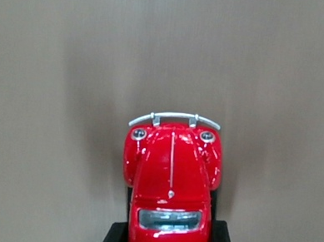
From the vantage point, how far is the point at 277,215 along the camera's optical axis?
16.4cm

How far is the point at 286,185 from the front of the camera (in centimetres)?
16.2

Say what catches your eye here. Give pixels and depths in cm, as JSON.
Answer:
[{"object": "toy", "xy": [172, 173], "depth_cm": 13.4}]

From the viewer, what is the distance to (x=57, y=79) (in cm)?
16.1

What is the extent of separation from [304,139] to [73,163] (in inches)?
4.61

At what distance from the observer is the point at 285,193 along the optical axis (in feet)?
0.533

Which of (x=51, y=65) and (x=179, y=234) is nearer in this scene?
(x=179, y=234)

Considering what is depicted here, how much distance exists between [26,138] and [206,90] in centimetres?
9.2

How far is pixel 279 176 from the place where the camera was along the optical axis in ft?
0.530

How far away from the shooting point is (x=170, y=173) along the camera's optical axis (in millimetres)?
134

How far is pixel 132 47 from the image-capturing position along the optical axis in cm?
15.6

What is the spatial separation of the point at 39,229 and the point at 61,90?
0.073m

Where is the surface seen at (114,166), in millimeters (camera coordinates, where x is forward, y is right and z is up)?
(165, -24, -23)

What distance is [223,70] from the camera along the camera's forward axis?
0.155m

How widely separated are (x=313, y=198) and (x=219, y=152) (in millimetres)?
64

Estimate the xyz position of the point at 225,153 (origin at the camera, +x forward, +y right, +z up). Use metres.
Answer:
(0.161, 0.032, -0.016)

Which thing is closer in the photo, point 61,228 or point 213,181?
point 213,181

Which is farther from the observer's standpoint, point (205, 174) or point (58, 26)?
point (58, 26)
